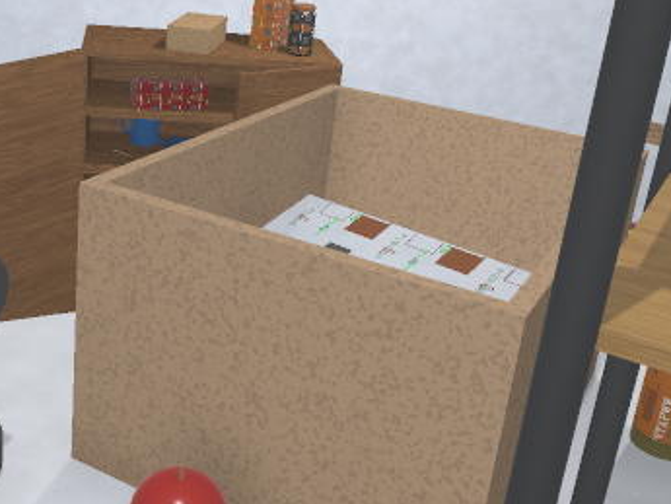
Q: Estimate depth: pixel [337, 193].
A: 1.000 meters
Q: Estimate depth: pixel [111, 411].
A: 0.688 meters
Q: Estimate depth: pixel [296, 37].
A: 2.464 meters
Q: Estimate depth: pixel [20, 123].
A: 2.177 meters
Q: Estimate depth: pixel [401, 218].
A: 0.979 meters
